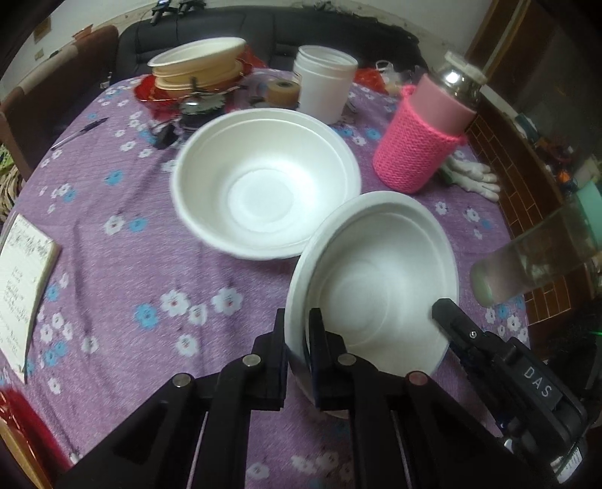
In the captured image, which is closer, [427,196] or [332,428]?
[332,428]

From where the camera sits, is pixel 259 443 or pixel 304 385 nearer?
pixel 304 385

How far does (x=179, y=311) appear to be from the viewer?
0.17 meters

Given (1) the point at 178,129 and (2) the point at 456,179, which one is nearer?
(1) the point at 178,129

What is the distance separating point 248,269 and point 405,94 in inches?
9.53

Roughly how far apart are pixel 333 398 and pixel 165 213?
0.702 ft

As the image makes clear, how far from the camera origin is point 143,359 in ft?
0.47

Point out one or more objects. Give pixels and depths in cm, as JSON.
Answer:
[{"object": "purple flowered cloth", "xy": [124, 263], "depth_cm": 17.1}]

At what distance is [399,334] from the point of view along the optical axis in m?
0.14

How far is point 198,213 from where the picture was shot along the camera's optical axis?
0.16m

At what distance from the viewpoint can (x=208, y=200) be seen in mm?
187

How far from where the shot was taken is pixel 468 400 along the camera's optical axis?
16.5cm

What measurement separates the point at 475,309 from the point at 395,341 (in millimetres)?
162

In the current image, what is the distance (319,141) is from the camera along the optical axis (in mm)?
194

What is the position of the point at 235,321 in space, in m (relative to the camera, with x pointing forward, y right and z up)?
(0.171, -0.049, -0.052)

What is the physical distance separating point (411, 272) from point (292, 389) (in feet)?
0.40

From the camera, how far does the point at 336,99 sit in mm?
257

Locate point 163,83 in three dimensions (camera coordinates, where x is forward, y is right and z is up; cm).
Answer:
(22.4, -19.6, 25.0)
